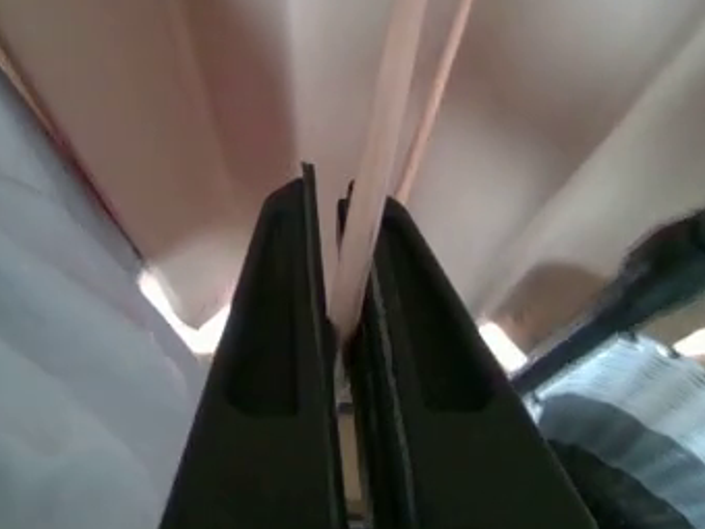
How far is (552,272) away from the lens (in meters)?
0.794

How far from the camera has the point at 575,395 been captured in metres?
0.757

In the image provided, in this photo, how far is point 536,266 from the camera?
0.770 m

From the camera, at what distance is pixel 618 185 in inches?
23.85

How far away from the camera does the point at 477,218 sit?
0.641 meters

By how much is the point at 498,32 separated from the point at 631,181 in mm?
260

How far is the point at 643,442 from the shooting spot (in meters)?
0.788

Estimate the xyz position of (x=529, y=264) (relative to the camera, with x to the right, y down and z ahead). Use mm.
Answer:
(192, -1, 762)

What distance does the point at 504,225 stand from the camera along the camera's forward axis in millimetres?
659

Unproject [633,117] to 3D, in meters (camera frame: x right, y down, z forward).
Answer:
(0.202, -0.107, 0.501)

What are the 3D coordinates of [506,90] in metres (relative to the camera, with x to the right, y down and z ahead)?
(0.102, -0.116, 0.454)

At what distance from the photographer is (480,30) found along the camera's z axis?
39.5cm

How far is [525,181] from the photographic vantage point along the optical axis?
0.579 meters
